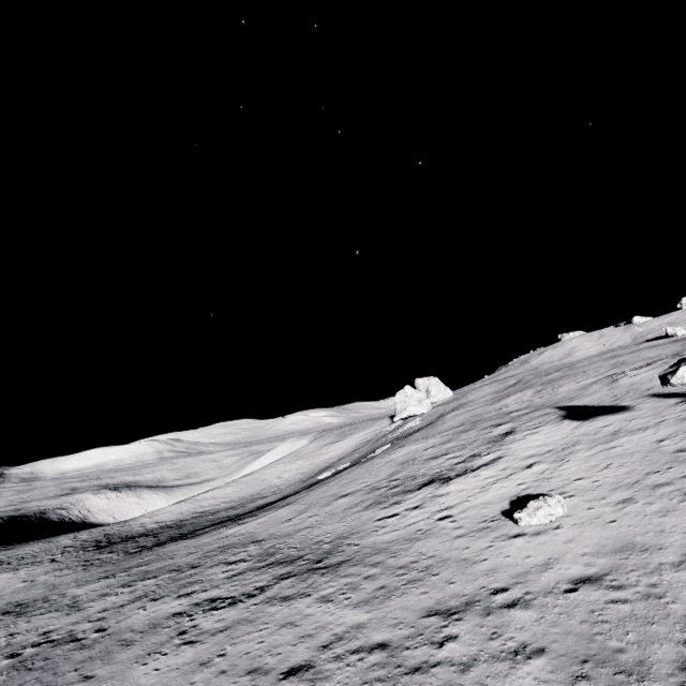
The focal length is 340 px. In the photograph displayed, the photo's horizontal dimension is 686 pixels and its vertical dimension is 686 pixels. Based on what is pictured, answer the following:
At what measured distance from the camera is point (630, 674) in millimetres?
6645

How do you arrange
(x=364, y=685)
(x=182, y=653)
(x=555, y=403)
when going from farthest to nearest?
1. (x=555, y=403)
2. (x=182, y=653)
3. (x=364, y=685)

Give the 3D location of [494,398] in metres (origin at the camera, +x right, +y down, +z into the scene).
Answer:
(19.73, 7.18, 44.62)

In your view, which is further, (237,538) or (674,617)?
(237,538)

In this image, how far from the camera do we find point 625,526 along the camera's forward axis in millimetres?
10953

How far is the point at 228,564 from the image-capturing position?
20.1m

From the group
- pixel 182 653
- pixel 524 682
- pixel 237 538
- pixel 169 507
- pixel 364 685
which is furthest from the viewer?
pixel 169 507

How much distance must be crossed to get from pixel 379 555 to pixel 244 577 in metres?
7.57

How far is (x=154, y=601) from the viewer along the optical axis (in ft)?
58.4

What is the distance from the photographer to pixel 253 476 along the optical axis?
229 feet

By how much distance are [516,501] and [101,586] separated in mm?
27667

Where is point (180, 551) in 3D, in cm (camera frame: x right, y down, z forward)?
(-1312, 1685, 2772)

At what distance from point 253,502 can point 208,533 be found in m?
18.9

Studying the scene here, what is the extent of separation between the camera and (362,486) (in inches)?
1027

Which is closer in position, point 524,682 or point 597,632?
point 524,682

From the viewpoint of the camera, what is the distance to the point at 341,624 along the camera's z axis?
11078 millimetres

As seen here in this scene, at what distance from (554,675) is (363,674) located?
14.6ft

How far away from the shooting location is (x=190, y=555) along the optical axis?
82.2 feet

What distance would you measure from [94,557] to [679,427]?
50.4 m

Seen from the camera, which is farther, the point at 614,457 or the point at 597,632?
the point at 614,457

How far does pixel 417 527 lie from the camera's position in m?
16.0

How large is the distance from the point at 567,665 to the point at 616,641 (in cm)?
123

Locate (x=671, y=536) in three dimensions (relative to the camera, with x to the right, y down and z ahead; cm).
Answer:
(944, 556, 986)
